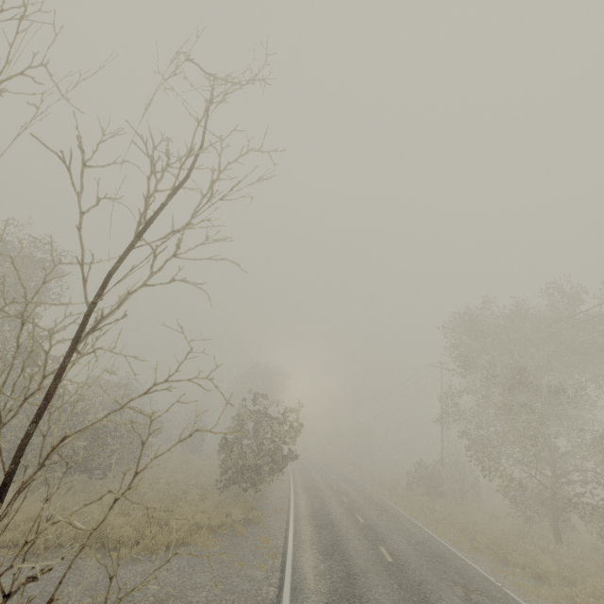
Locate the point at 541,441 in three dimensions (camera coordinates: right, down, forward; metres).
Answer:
(11.62, 6.76, 14.67)

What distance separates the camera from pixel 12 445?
14734 millimetres

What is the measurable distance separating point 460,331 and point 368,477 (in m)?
24.6

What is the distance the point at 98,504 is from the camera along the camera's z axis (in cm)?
1352

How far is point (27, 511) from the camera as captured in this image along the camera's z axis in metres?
10.5

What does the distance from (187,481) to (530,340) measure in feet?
76.6

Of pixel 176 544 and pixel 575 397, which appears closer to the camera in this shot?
pixel 176 544

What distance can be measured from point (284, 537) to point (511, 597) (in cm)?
793

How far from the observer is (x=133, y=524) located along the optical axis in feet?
35.8

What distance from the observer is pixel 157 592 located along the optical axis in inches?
301

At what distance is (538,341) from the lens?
688 inches

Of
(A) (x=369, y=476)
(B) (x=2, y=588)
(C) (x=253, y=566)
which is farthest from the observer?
(A) (x=369, y=476)

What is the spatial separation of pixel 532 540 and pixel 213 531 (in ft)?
55.4

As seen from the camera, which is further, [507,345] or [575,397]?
[507,345]

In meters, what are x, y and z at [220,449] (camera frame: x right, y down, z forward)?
(-5.32, 9.62, 19.67)

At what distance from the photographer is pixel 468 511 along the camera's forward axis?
73.4ft

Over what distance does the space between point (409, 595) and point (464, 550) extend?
7941 millimetres

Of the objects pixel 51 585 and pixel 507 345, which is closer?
pixel 51 585

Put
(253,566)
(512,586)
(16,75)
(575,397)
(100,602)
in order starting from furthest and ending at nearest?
(575,397)
(512,586)
(253,566)
(100,602)
(16,75)

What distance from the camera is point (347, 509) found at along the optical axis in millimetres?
17875

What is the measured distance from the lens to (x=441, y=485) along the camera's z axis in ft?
88.1

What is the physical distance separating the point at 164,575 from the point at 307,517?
8499 millimetres
